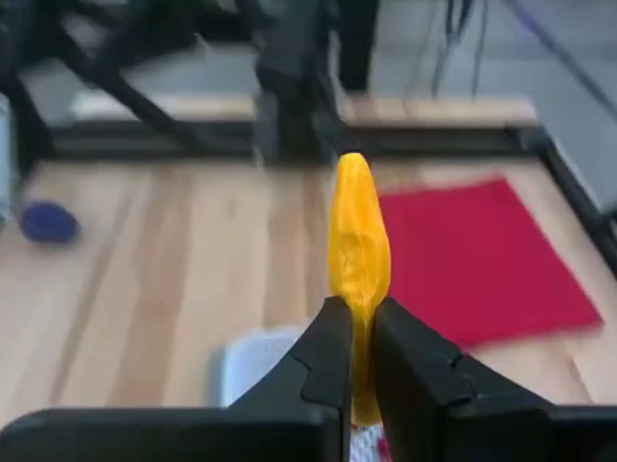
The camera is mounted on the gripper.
What's the depth of pixel (x=230, y=241) in this frame?
[a] 53.3 centimetres [b] 328.4 centimetres [c] 97.7 centimetres [d] 179.2 centimetres
a
If I'm looking through this camera, how far away is pixel (x=162, y=297)?
[a] 68.6 centimetres [b] 47.5 centimetres
b
Okay, pixel (x=527, y=92) versus pixel (x=270, y=268): which one's closer to the camera?
[a] pixel (x=527, y=92) [b] pixel (x=270, y=268)
b
